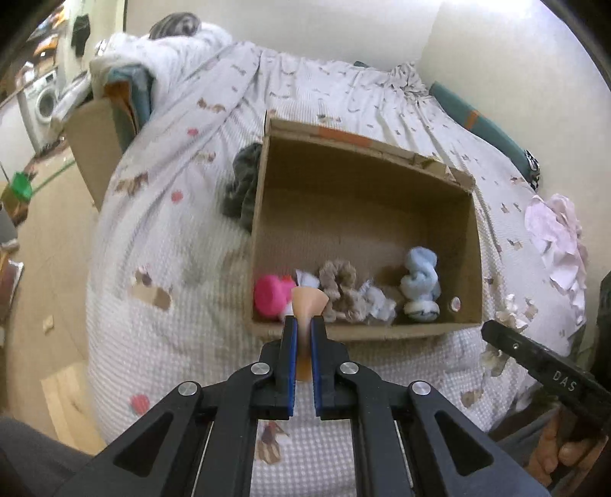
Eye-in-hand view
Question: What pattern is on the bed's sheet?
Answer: It is a pale sheet printed with small brown animal-like figures and red hearts.

Question: Measure the straight-line distance from pixel (188, 308) to the light blue scrunchie at (420, 275). In mm, please.
Answer: About 277 millimetres.

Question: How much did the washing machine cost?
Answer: The photo can't show what the washing machine cost.

Question: If I'm looking through this camera, how far away is the open cardboard box at (367, 161)? In mm, please.
Answer: About 238 millimetres.

Question: Kindly provide the distance between the beige scrunchie at (340, 283) and the dark grey cloth at (241, 187). In mm, please.
Answer: About 190 millimetres.

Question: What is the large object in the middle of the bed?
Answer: It is an open cardboard box with a few small soft items in it.

